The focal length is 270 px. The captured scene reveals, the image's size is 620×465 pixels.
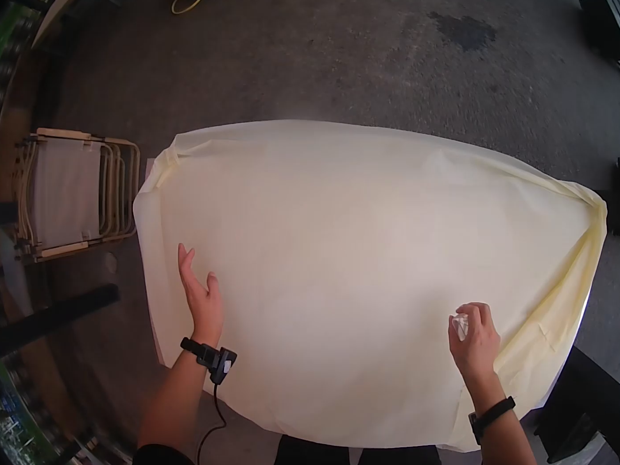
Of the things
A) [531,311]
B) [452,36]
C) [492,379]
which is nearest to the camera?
[492,379]

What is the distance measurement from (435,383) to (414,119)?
3.101 feet

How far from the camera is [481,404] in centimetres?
30.7

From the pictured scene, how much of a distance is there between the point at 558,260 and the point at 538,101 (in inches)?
37.52

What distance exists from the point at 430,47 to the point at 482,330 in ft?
3.830

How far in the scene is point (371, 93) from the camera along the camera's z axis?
996 millimetres

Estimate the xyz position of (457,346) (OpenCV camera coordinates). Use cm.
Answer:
(23.9, 19.2, 37.5)

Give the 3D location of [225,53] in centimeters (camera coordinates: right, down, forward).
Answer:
(-46.9, -89.9, 112.0)

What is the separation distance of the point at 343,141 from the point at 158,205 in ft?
1.527

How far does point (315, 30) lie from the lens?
998 millimetres

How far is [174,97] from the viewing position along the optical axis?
1191 mm

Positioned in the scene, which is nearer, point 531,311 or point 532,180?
point 532,180

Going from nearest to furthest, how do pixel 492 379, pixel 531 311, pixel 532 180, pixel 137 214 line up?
pixel 492 379
pixel 532 180
pixel 531 311
pixel 137 214

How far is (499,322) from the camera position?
1.511ft

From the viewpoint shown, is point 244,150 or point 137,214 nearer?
point 244,150

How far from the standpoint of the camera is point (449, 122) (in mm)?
944

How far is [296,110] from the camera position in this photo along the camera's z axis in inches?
41.95

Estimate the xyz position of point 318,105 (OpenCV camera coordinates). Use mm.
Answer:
(21, -526, 1046)

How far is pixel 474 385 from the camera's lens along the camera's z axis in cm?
32.6

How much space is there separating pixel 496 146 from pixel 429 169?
0.797 m

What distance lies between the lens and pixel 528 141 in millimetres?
870

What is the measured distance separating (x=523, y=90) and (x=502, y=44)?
0.271 metres
